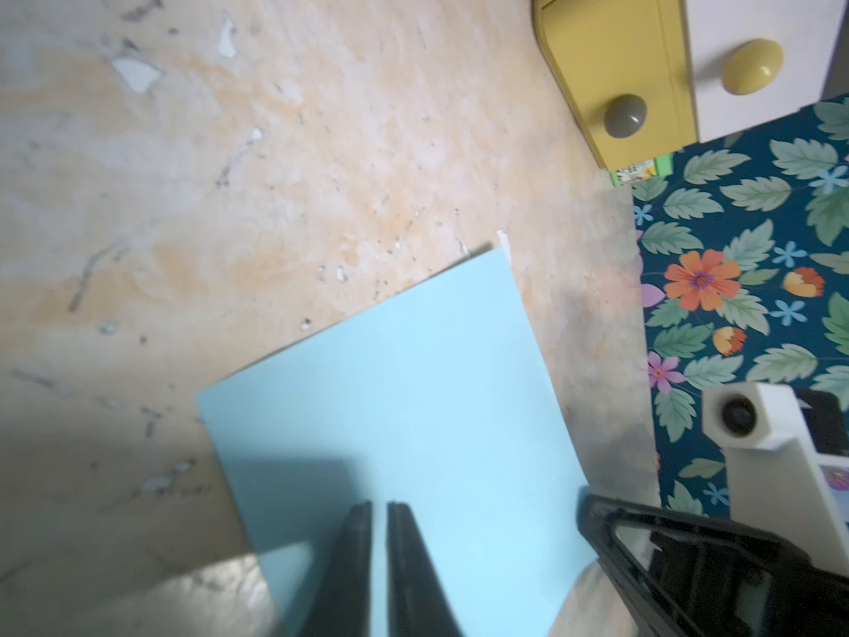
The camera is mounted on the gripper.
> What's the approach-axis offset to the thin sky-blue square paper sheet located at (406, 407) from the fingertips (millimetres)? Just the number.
26
